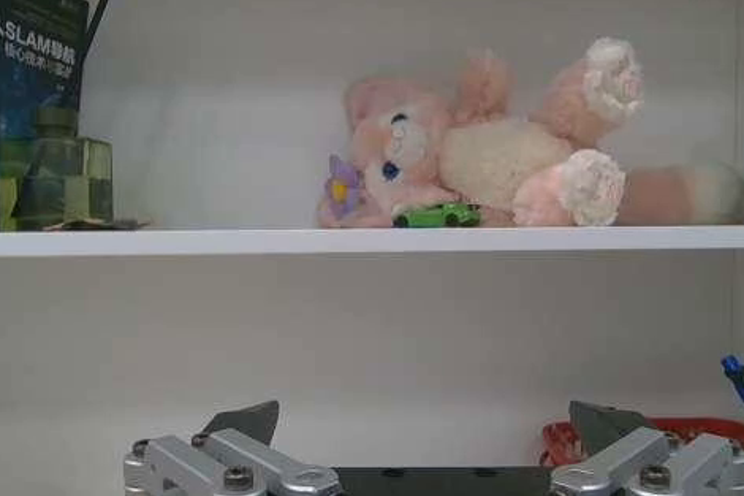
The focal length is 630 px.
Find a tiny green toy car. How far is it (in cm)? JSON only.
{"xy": [440, 214], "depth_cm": 55.5}
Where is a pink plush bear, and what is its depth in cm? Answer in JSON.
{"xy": [486, 151], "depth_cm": 60.8}
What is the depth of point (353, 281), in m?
0.725
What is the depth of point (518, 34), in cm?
72.0
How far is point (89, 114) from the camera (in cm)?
69.5
